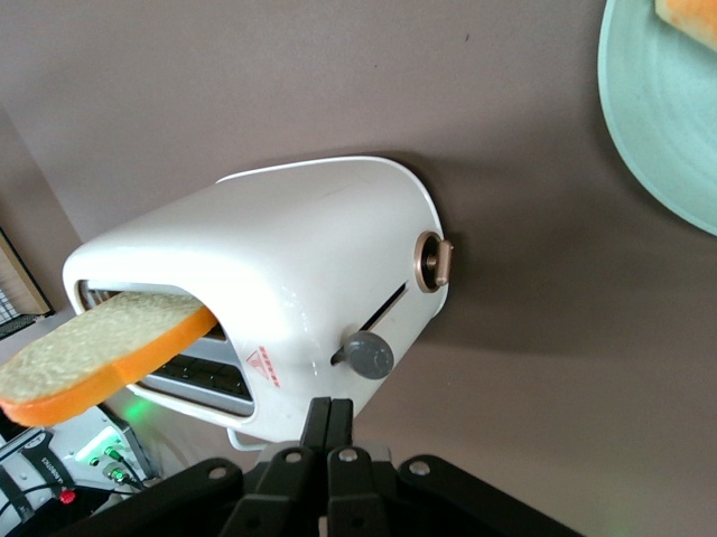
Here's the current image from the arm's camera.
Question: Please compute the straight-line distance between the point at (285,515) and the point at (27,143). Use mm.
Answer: 679mm

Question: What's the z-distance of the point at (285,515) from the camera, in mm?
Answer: 83mm

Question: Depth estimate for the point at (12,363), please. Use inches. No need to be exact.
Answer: 9in

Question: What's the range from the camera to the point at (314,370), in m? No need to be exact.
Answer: 0.20m

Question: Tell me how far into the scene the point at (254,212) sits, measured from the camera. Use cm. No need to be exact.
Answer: 24cm

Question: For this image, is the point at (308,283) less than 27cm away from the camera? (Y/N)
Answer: Y

